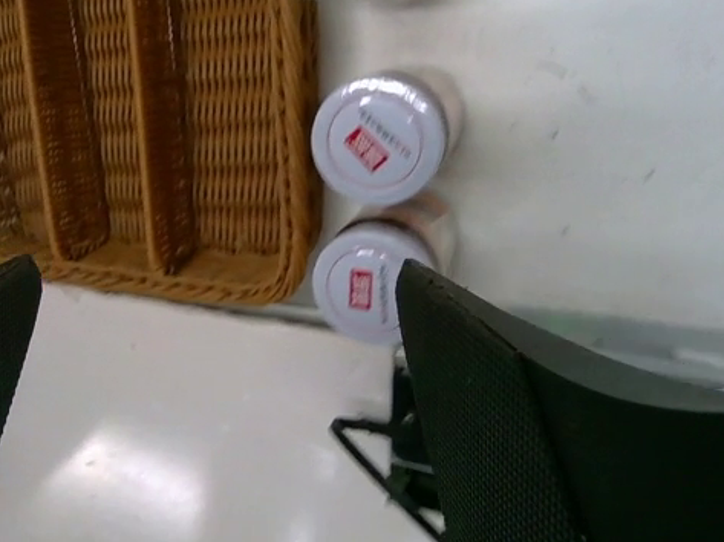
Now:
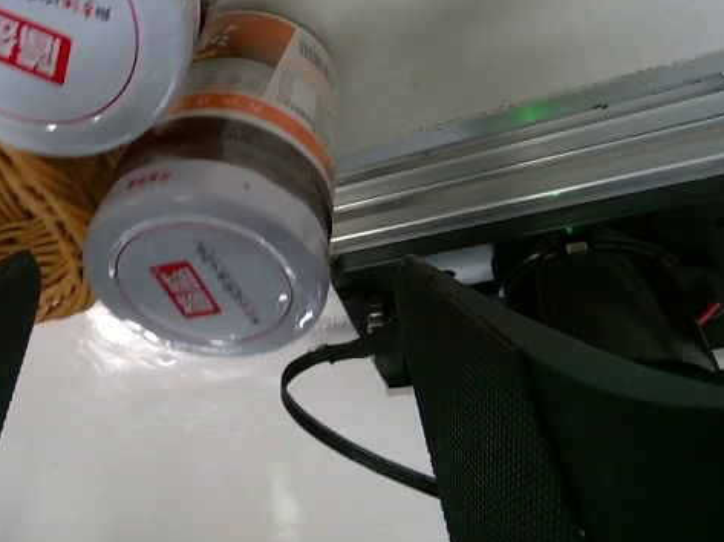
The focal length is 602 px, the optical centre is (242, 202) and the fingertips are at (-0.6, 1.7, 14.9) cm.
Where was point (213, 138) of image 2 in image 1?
[400, 229]
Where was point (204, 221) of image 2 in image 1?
[385, 257]
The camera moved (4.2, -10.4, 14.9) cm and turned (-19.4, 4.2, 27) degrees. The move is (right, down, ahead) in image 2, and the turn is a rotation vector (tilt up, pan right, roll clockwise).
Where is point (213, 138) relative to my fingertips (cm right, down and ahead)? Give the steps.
In image 1: (400, 229)
Lens distortion: small
Corrected for the turn = (400, 229) rotated by (19.4, -4.2, -27) degrees = (309, -41)
Parallax in y = -41 - 138 = -179 px
Pixels from centre = -41 - 202 = -243 px
Depth = (focal length × move down - pixels from centre × move ahead) / parallax = (602 × (-10.4) - (-243) × 14.9) / (-179) = (-6260.8 - (-3620.7)) / (-179) = -2640.1 / (-179) = 14.7 cm
Right of the camera = (x - centre x) × depth / focal length = (213 - 242) × 14.7 / 602 = -0.7 cm
Down from the camera = (y - centre y) × depth / focal length = (138 - 202) × 14.7 / 602 = -1.6 cm
From the fingertips = (right, down, depth) - fingertips = (-0.7, -1.6, 14.7) - (-0.6, 1.7, 14.9) = (-0.1, -3.3, -0.2) cm
Is that point where the fingertips would close? no
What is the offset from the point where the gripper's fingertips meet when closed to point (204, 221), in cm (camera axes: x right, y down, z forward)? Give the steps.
In image 1: (385, 257)
Lens distortion: small
Corrected for the turn = (385, 257) rotated by (19.4, -4.2, -27) degrees = (307, -6)
Parallax in y = -6 - 221 = -227 px
Pixels from centre = -6 - 202 = -208 px
Depth = (focal length × move down - pixels from centre × move ahead) / parallax = (602 × (-10.4) - (-208) × 14.9) / (-227) = (-6260.8 - (-3099.2)) / (-227) = -3161.6 / (-227) = 13.9 cm
Right of the camera = (x - centre x) × depth / focal length = (204 - 242) × 13.9 / 602 = -0.9 cm
Down from the camera = (y - centre y) × depth / focal length = (221 - 202) × 13.9 / 602 = 0.4 cm
From the fingertips = (right, down, depth) - fingertips = (-0.9, 0.4, 13.9) - (-0.6, 1.7, 14.9) = (-0.3, -1.3, -1.0) cm
Is that point where the fingertips would close? maybe
